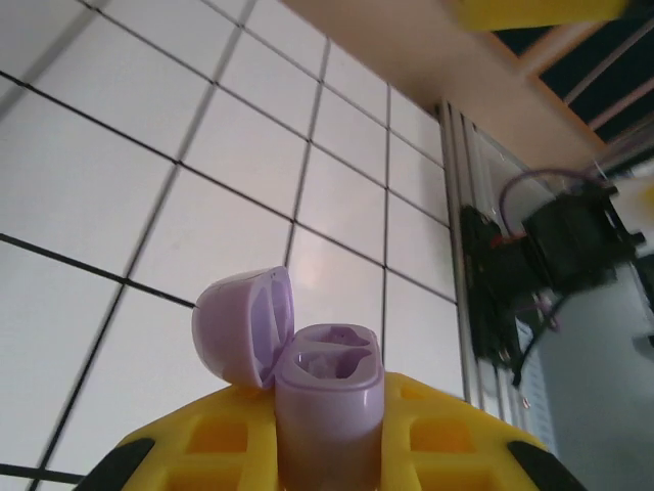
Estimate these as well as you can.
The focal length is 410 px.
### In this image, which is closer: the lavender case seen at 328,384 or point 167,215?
The lavender case seen at 328,384.

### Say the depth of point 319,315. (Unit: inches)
12.2 in.

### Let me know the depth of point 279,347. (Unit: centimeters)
8.4 cm.

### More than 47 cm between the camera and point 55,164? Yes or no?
No.

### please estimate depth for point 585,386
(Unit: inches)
20.1 in.

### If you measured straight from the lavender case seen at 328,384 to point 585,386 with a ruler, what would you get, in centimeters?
57.5 cm.

